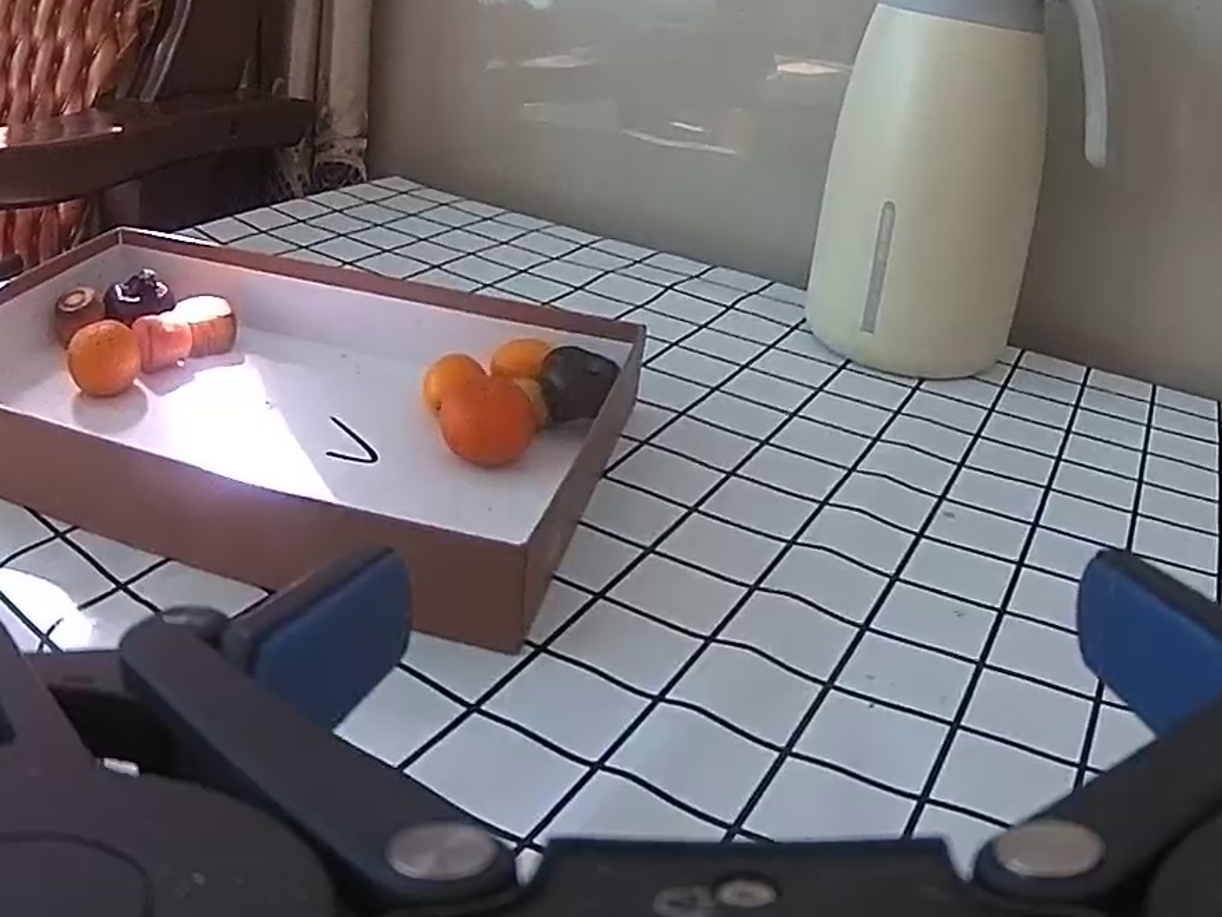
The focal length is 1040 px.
- To tow the dark round fruit at [140, 293] farther from the orange at [485, 419], which way should the robot drag it, left or right?
- Left
- Using pixel coordinates with the origin at the top-left corner, does the dark round fruit at [140, 293] have a smaller x value than the orange at [485, 419]?
- Yes
